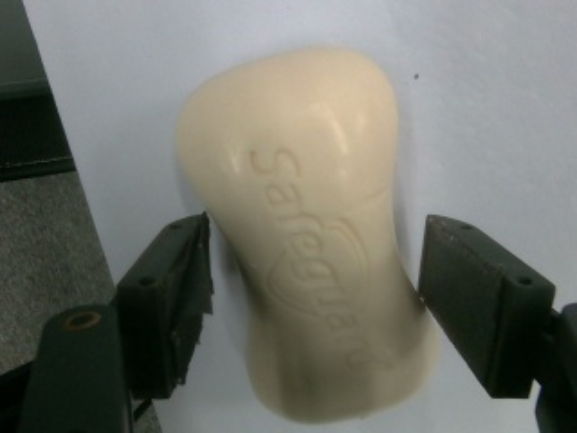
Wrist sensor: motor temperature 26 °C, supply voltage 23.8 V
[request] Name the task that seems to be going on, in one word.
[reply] Grasping
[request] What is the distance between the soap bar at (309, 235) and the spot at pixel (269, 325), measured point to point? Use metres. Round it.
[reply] 0.03 metres.
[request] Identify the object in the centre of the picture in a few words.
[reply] A cream-coloured bar of soap
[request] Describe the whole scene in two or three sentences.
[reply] A cream-coloured bar of soap with a narrow middle and the word Safeguard pressed into it lies on a flat white surface. Two dark gripper fingers are positioned on either side of it. Grey, carpet-like flooring and a dark area are visible at the left edge.
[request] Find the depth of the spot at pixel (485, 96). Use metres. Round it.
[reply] 0.12 metres.
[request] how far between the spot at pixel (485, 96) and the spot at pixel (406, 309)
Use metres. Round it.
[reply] 0.07 metres.
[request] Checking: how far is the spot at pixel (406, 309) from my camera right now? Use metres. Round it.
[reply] 0.10 metres.
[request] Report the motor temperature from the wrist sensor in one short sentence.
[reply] The motor temperature is 26 °C.
